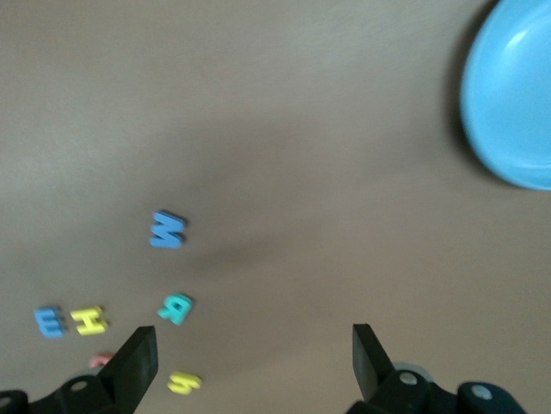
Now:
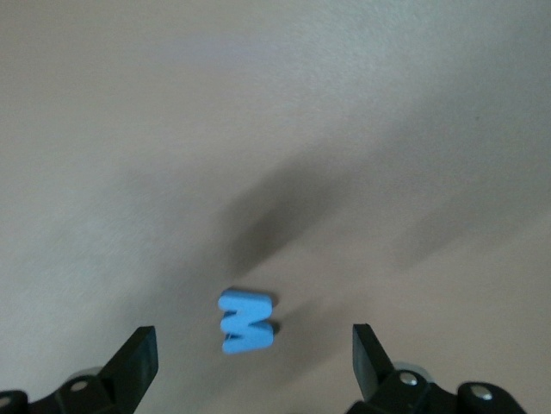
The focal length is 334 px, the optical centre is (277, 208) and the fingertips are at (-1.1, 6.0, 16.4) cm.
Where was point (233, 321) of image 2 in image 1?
[159, 228]
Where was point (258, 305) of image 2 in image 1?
[176, 223]
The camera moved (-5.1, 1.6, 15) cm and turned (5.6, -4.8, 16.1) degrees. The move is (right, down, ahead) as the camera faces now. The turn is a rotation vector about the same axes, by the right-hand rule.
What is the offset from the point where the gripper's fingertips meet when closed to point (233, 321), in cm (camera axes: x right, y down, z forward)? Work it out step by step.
Match in image 1: (159, 228)
Lens distortion: small
With the camera's turn undone = (159, 228) rotated by (-5.6, 4.8, -16.1) degrees = (202, 288)
Parallax in y = 288 - 321 = -33 px
Pixels from centre = 288 - 208 = 80 px
Depth = (focal length × move down - pixels from centre × move ahead) / parallax = (334 × 1.6 - 80 × 15) / (-33) = (534.4 - 1200) / (-33) = -665.6 / (-33) = 20.2 cm
Right of the camera = (x - centre x) × depth / focal length = (233 - 277) × 20.2 / 334 = -2.7 cm
Down from the camera = (y - centre y) × depth / focal length = (321 - 208) × 20.2 / 334 = 6.8 cm
From the fingertips = (right, down, depth) - fingertips = (-2.7, 6.8, 20.2) - (-1.1, 6.0, 16.4) = (-1.6, 0.8, 3.8) cm
Between the fingers? no
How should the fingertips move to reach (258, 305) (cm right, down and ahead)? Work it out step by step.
Match in image 1: (176, 223)
Lens distortion: small
With the camera's turn undone = (176, 223) rotated by (-5.6, 4.8, -16.1) degrees = (217, 278)
Parallax in x = 217 - 258 = -41 px
Pixels from centre = 217 - 277 = -60 px
Depth = (focal length × move right - pixels from centre × move ahead) / parallax = (334 × (-5.1) - (-60) × 15) / (-41) = (-1703.4 - (-900)) / (-41) = -803.4 / (-41) = 19.6 cm
Right of the camera = (x - centre x) × depth / focal length = (258 - 277) × 19.6 / 334 = -1.1 cm
Down from the camera = (y - centre y) × depth / focal length = (305 - 208) × 19.6 / 334 = 5.7 cm
From the fingertips = (right, down, depth) - fingertips = (-1.1, 5.7, 19.6) - (-1.1, 6.0, 16.4) = (0.0, -0.3, 3.2) cm
Between the fingers? no
